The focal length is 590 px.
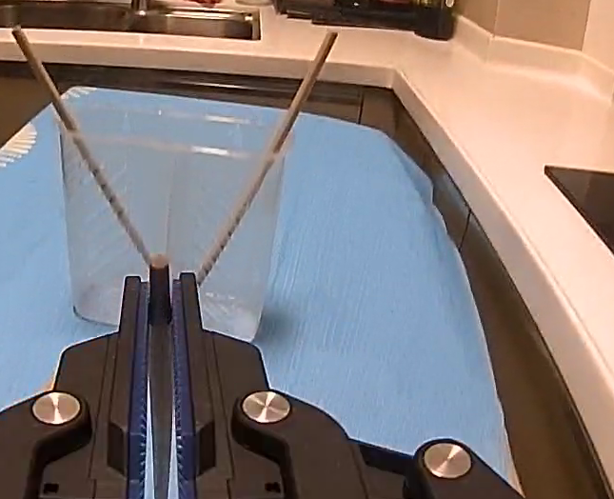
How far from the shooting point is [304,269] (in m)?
0.52

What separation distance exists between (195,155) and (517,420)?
0.34m

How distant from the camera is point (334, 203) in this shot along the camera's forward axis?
61.9 centimetres

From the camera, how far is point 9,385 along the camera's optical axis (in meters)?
0.34

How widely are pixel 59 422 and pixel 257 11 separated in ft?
4.45

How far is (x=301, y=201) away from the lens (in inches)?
24.09

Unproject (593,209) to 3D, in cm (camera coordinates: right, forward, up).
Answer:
(30.4, 56.2, 2.8)

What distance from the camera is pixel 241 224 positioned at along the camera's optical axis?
38.3 centimetres

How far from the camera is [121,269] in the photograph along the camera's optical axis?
40.2cm

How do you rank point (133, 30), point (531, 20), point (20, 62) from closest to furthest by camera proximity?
1. point (20, 62)
2. point (531, 20)
3. point (133, 30)

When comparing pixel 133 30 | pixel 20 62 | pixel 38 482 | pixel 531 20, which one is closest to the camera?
pixel 38 482

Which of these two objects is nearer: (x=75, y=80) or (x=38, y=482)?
(x=38, y=482)

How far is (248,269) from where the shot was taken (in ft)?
1.32

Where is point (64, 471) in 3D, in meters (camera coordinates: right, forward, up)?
(-0.029, 0.067, -0.030)

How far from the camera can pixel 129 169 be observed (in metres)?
0.36

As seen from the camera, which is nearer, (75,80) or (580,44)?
(75,80)

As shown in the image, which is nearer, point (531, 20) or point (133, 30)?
point (531, 20)

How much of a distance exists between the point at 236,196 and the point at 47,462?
31.1cm

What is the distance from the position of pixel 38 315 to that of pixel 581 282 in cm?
43.3

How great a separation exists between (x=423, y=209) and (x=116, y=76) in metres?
0.59

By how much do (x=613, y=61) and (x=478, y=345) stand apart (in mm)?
799

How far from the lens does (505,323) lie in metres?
0.55

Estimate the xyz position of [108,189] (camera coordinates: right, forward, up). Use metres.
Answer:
(-0.128, 0.362, 0.038)
